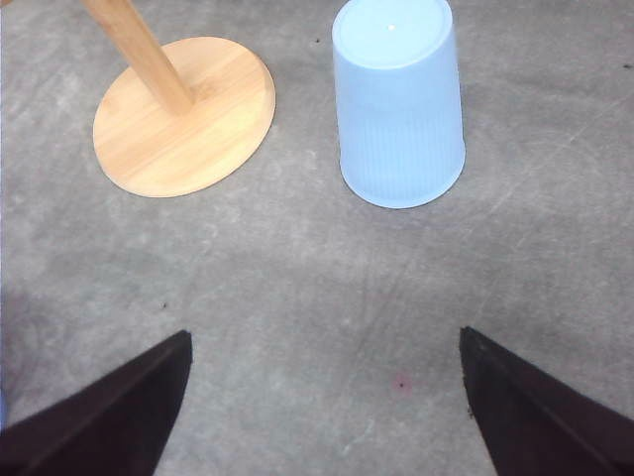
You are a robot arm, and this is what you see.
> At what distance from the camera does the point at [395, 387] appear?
24.7 centimetres
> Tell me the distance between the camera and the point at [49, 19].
45.7 centimetres
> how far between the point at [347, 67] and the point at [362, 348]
15.2 centimetres
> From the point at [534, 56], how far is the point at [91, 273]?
35.0 centimetres
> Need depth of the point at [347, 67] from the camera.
21.4 centimetres
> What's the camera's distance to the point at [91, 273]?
31.6 centimetres
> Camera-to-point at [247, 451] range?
24.7 centimetres
